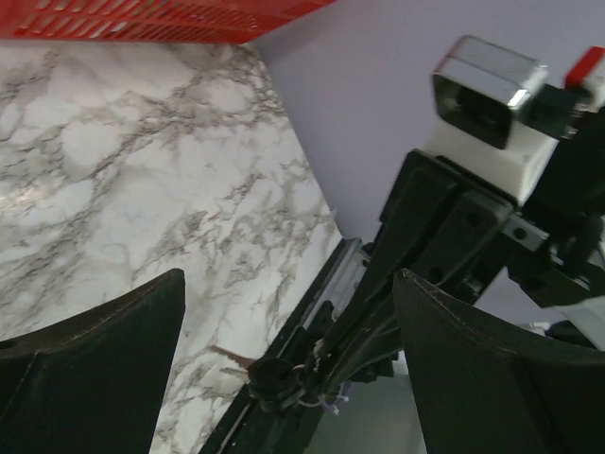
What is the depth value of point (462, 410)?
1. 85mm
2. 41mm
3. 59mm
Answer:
1
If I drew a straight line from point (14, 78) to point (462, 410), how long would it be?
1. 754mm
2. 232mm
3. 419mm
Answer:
3
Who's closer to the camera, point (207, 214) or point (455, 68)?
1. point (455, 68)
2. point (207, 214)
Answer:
1
